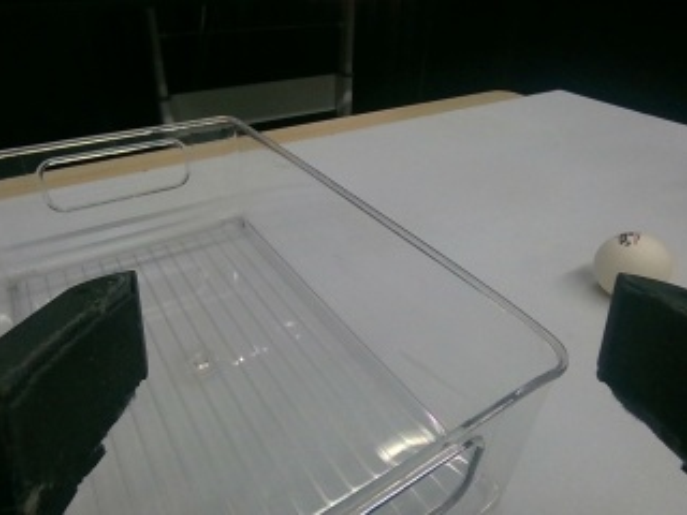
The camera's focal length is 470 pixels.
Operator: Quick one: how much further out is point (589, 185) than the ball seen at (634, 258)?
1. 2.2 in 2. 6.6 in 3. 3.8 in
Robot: 2
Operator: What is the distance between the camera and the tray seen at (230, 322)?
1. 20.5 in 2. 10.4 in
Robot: 2
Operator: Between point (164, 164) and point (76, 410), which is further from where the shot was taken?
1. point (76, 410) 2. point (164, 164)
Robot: 2
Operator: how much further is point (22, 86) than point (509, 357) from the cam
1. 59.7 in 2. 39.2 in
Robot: 2
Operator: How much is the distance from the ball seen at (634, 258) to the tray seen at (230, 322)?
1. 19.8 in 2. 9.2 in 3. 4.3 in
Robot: 2
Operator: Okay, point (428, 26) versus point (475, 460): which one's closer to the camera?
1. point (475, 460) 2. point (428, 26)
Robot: 1
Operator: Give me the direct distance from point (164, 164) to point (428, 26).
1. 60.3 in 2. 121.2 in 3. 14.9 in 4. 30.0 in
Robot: 1
